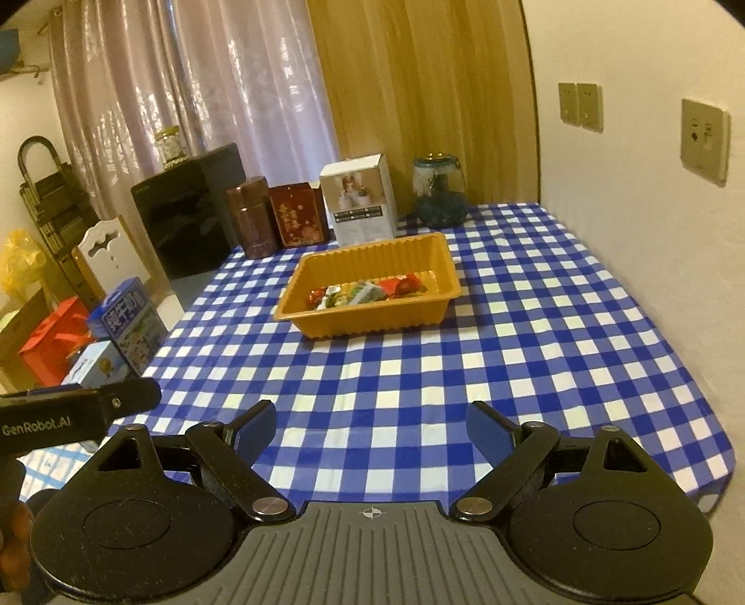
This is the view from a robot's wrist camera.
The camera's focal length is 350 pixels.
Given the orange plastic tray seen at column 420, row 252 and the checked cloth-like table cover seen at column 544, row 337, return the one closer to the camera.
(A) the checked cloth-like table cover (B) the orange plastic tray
A

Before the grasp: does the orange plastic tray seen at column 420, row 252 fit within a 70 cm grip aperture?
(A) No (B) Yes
B

